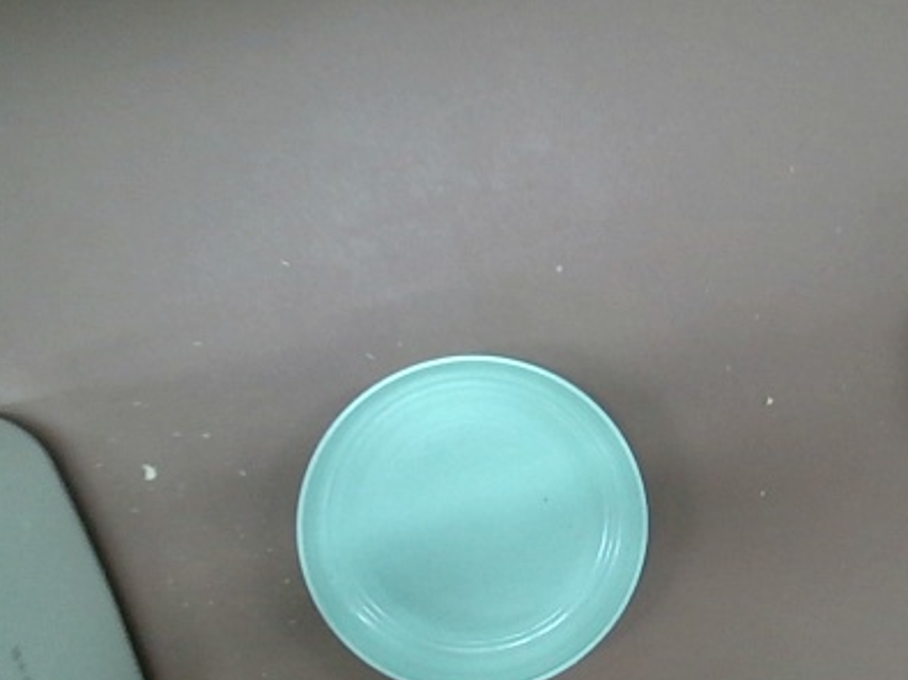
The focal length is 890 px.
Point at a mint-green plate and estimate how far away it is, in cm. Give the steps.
Location: (472, 511)
Endpoints: (297, 526), (647, 526)
Size in pixels = 647 - 297 = 350 px
Actual size ≈ 19.8 cm
Depth = focal length * actual size / size in pixels = 890 * 19.8 / 350 = 50.3 cm
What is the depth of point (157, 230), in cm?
49.5
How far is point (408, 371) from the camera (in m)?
0.486
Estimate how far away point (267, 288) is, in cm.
50.2
